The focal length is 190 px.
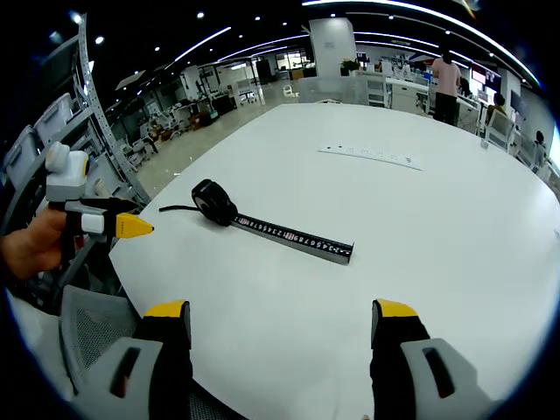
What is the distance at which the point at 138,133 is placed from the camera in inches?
136.71

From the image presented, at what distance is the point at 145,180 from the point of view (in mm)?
2606

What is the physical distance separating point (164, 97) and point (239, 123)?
3.554 m

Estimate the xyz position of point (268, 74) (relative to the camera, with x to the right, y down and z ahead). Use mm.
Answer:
(-515, -4651, 4810)

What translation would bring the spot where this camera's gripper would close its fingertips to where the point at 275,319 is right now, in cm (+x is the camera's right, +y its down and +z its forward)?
(-1.5, 7.6, 9.2)

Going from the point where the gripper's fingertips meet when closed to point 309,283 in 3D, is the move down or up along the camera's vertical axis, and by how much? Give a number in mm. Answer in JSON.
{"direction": "down", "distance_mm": 34}

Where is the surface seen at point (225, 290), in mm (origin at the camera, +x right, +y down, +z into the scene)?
(-90, 116, 258)

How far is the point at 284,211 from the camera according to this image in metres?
0.353

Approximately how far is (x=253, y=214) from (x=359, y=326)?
272 mm

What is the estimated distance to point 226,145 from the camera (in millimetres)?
657

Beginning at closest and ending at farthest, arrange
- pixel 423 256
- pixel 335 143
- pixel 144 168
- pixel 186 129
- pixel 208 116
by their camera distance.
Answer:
pixel 423 256, pixel 335 143, pixel 144 168, pixel 208 116, pixel 186 129

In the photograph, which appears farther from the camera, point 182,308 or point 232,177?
point 232,177

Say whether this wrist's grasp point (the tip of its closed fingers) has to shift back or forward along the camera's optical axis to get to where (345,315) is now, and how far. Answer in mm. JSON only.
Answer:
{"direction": "forward", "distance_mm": 79}

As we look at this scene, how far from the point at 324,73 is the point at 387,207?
5204 mm

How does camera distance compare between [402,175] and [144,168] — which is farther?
[144,168]

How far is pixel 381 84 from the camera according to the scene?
6.489 ft

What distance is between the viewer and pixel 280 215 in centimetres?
34.6

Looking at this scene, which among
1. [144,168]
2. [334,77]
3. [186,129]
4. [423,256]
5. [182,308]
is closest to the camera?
[182,308]

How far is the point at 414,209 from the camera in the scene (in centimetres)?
29.5

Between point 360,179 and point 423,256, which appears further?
point 360,179

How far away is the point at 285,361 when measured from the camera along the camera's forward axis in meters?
0.175

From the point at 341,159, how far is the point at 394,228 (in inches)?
9.44

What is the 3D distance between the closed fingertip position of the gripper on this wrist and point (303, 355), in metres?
0.123

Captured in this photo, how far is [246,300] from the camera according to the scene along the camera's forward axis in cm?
24.3

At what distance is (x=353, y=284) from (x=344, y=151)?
370 millimetres

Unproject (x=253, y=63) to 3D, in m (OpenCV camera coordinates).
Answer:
(-0.989, -4.940, 4.447)

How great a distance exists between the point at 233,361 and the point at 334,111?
3.107 feet
